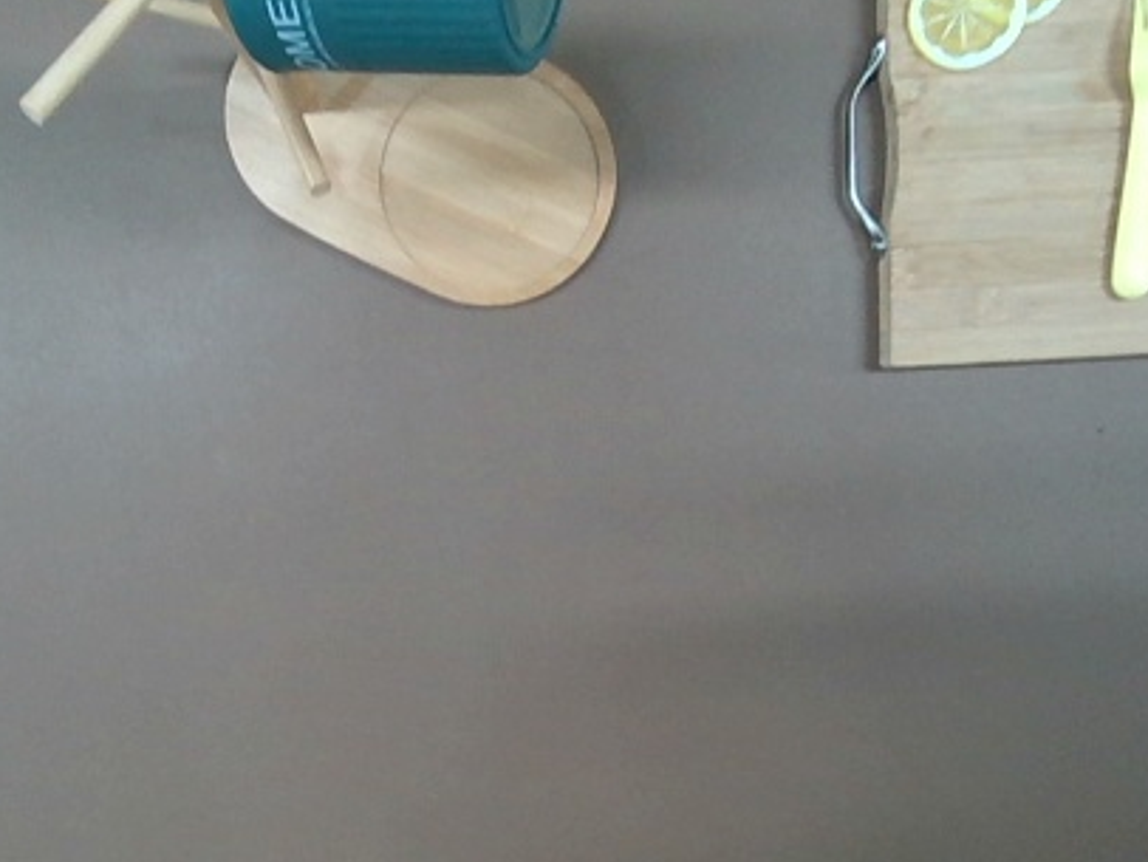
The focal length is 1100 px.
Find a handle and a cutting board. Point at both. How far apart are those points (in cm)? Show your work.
Handle: pixel (1132, 255), depth ≈ 58.7 cm
Cutting board: pixel (1008, 148), depth ≈ 58.6 cm
Difference across the image ≈ 8.9 cm
Depth difference = 58.7 − 58.6 = 0.1 cm
Total distance = √(difference across the image² + depth difference²) = √(8.9² + 0.1²) = 8.9 cm
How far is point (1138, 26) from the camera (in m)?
0.57
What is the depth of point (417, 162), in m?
0.59
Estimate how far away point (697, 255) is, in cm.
61.0
